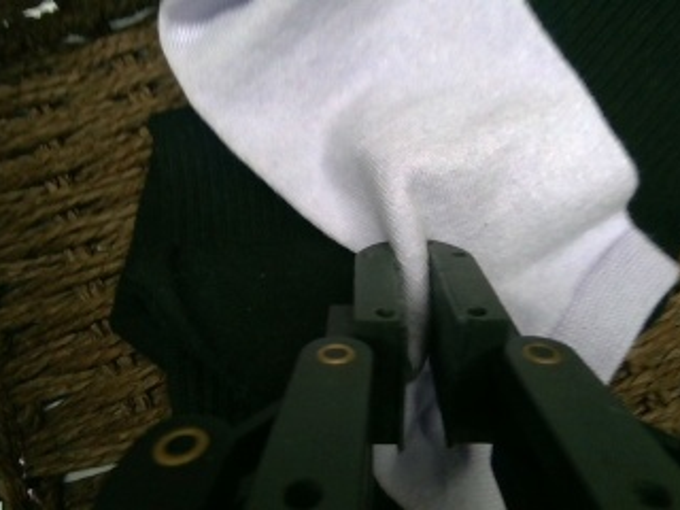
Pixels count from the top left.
What depth would a depth sensor at the camera report for the spot at pixel (x=655, y=313)? Use centimeters. Tell me briefly.
12.1cm or so.

How far off is the spot at pixel (x=58, y=207) from whoever took this picture? Use centimeters. Tell me briefly.
It's roughly 13.8cm from the lens.

I'd like the distance from the camera to the spot at pixel (x=355, y=98). Use centimeters. Tell me briefly.
Depth: 10.5cm.

Where along the depth axis is the spot at pixel (x=292, y=249), counting from the camera? Use centimeters. Tell me briefly.
11.1cm.

